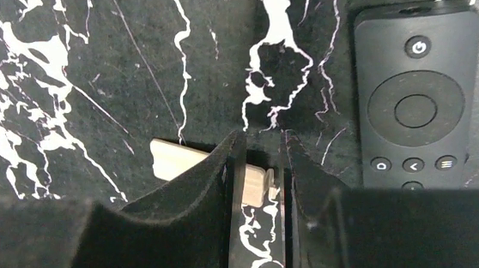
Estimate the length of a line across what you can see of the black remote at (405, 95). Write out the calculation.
Actual span ≈ 3.7 cm
Opposite edges: (359, 97), (472, 93)
Apparent span = √((472 - 359)² + (97 - 93)²) = 113 px
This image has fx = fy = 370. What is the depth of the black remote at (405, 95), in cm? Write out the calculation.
Depth = focal length × actual span / apparent span = 370 × 3.7 / 113 = 12.1 cm
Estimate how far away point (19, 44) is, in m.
0.155
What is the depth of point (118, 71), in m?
0.154
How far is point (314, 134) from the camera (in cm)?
15.8
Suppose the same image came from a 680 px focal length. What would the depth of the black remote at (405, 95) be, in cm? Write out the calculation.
Depth = focal length × actual span / apparent span = 680 × 3.7 / 113 = 22.3 cm
